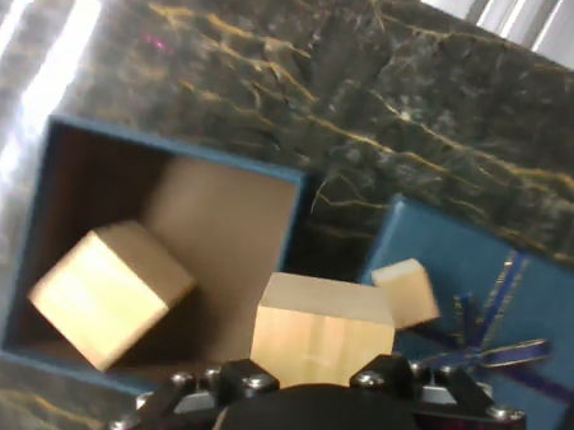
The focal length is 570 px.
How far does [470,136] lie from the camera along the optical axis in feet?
1.166

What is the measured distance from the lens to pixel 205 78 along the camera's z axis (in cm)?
37.1

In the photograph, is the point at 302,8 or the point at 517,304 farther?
the point at 302,8

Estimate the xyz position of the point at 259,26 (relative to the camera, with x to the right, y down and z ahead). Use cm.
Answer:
(-1.8, -12.0, 36.4)

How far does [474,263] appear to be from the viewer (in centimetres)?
33.0

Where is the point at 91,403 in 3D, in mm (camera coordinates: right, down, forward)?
(-131, 126, 398)

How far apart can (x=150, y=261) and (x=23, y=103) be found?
138 mm

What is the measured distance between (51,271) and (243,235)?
12.6 centimetres

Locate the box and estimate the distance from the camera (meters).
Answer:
(225,218), 0.375 meters

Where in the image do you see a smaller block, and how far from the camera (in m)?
(405, 294), 0.308 m

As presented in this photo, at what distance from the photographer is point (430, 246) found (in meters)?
0.332

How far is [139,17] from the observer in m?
0.372

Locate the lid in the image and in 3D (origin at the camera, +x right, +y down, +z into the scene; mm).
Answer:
(512, 314), at (132, 58, 330)

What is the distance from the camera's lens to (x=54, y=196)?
37.9 centimetres

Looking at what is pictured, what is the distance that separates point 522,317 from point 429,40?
0.178 meters

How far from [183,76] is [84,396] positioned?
222 millimetres

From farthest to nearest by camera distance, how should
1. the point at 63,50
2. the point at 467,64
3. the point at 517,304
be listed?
the point at 63,50 → the point at 467,64 → the point at 517,304

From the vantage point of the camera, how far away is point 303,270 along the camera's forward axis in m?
0.374

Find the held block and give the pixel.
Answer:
(321, 326)

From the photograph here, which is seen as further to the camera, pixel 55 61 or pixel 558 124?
pixel 55 61

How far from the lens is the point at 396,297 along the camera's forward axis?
0.307 metres
